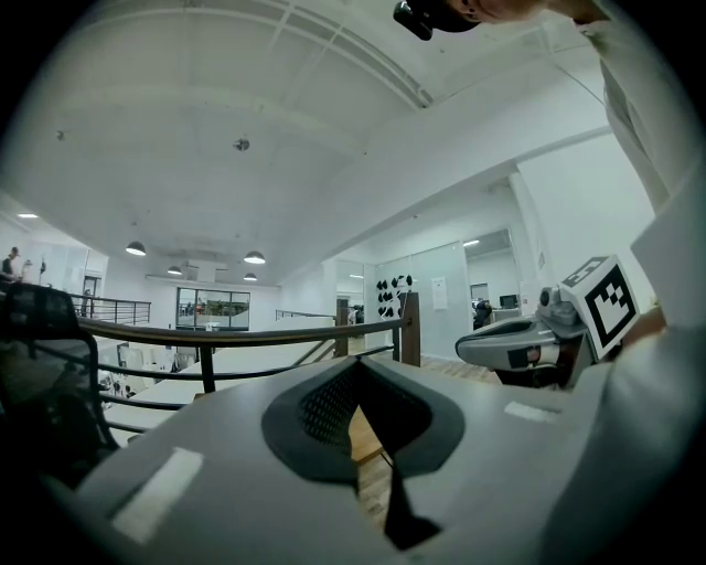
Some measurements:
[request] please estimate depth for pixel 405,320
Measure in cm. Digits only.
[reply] 150.6
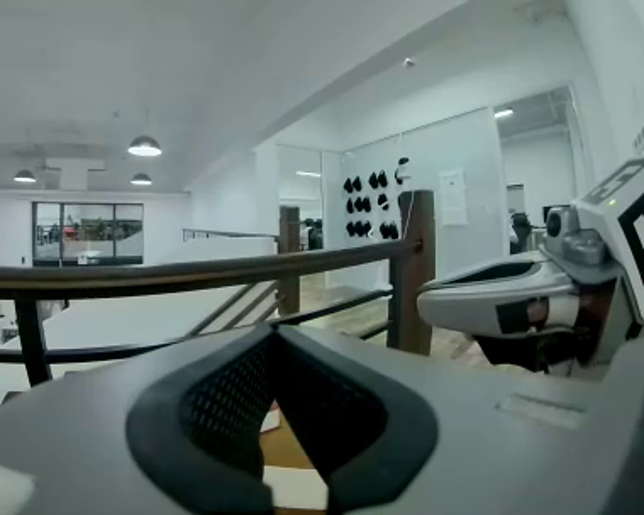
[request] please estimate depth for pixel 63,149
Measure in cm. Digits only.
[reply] 318.5
